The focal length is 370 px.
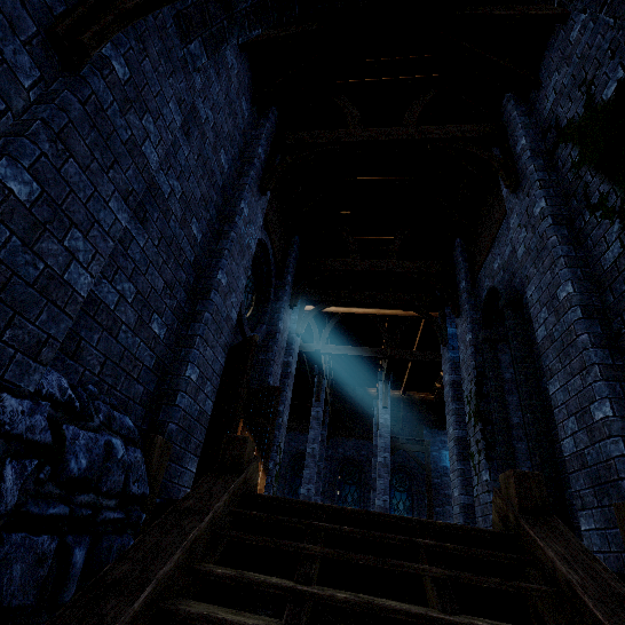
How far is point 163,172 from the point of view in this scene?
13.4 feet

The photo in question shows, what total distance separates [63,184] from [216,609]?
3007 millimetres

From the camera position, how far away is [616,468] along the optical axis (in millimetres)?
3616

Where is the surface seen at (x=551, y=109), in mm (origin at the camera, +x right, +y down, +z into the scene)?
(3668, -3148, 5857)

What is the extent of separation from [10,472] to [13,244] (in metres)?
1.27

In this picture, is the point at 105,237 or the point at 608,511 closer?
the point at 105,237

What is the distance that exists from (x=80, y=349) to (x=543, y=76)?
7.78 m

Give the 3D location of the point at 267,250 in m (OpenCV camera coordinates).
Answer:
(-1.11, -1.49, 8.67)

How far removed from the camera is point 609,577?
2700 mm

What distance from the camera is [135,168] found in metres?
3.13

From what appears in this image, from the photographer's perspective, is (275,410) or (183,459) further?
(275,410)

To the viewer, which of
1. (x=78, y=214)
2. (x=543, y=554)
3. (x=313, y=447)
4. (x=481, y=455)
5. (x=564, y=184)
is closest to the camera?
(x=78, y=214)

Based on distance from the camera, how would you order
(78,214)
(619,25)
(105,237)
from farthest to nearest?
(619,25), (105,237), (78,214)

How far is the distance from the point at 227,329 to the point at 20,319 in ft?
11.4

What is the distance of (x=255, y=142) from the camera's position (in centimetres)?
688

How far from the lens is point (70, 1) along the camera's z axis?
2.34 m

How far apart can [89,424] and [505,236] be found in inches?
302

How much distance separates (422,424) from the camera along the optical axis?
23719 millimetres

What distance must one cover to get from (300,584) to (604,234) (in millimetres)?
4813

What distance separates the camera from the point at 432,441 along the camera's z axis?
2327cm

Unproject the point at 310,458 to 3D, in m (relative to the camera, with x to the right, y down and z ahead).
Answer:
(-0.13, 6.29, 15.90)

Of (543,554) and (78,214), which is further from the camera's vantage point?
(543,554)

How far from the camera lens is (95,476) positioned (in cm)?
254
